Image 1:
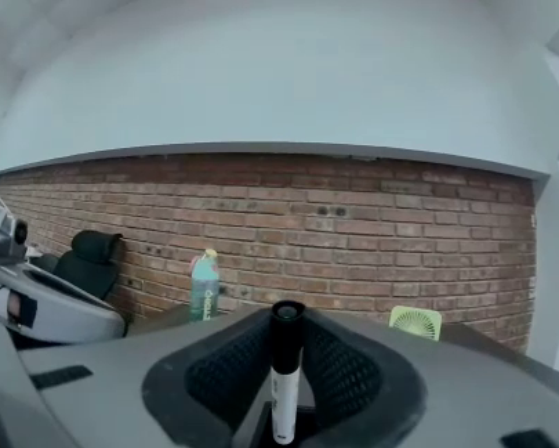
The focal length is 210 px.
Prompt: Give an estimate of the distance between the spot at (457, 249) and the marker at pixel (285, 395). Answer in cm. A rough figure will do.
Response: 94 cm

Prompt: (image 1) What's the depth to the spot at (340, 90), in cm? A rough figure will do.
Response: 71 cm

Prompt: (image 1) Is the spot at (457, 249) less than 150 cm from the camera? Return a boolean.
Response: True

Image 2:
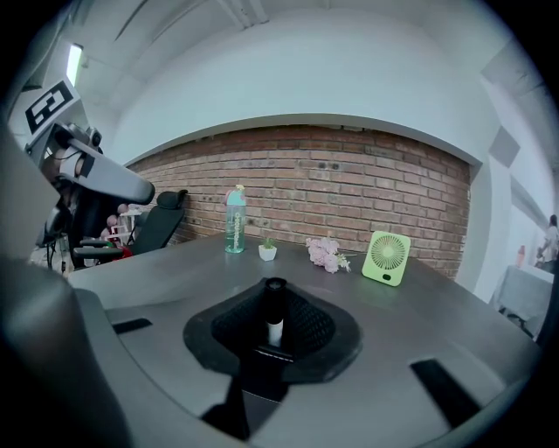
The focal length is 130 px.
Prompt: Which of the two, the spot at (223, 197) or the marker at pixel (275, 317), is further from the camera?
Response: The spot at (223, 197)

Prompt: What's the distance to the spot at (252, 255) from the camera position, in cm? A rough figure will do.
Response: 52 cm

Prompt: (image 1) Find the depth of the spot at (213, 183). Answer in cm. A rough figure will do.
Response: 90 cm

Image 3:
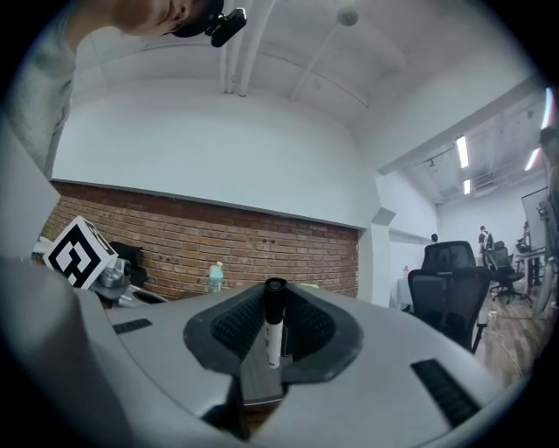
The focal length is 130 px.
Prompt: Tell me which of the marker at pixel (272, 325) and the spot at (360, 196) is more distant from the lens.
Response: The spot at (360, 196)

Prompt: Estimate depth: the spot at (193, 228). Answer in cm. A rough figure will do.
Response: 91 cm

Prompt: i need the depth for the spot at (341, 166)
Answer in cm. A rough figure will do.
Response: 142 cm

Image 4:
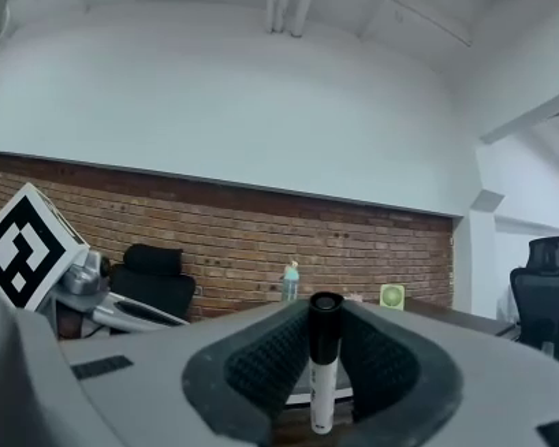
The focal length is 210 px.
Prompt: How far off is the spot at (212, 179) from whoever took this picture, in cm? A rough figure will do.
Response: 120 cm

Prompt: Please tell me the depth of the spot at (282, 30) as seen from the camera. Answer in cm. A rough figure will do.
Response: 134 cm

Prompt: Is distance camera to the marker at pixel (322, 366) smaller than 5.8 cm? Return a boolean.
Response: False

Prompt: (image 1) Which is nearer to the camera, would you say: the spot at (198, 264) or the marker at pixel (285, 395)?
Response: The marker at pixel (285, 395)

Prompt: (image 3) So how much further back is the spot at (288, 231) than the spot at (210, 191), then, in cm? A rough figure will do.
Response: 28 cm

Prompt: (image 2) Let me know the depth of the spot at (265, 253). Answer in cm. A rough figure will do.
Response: 48 cm

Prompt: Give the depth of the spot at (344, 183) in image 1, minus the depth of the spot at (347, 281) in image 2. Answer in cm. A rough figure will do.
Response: 44 cm

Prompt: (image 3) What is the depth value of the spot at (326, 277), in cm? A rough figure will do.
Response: 119 cm

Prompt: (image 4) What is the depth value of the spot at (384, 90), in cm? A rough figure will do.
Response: 136 cm

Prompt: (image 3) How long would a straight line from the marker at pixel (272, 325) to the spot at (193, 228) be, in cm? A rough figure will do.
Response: 103 cm

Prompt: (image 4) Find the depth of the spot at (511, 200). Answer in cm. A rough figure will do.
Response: 137 cm

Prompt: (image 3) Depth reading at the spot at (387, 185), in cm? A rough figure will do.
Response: 136 cm

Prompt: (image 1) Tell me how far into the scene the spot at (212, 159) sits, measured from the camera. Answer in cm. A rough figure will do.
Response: 91 cm

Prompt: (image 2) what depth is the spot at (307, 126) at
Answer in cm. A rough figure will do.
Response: 66 cm

